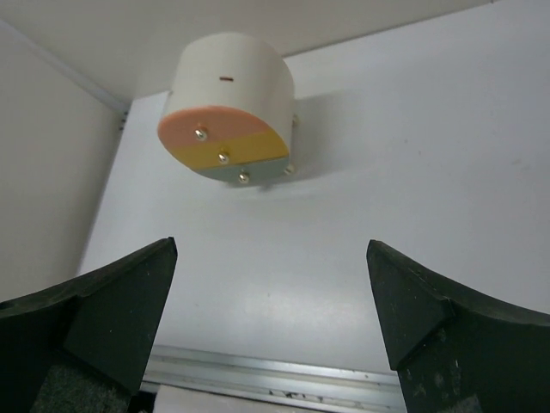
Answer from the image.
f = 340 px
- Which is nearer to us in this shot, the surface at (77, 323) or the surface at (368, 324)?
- the surface at (77, 323)
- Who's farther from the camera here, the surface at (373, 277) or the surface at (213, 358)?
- the surface at (213, 358)
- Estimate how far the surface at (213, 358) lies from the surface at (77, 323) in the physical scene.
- 61.3 cm
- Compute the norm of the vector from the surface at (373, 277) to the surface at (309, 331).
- 47.1 cm
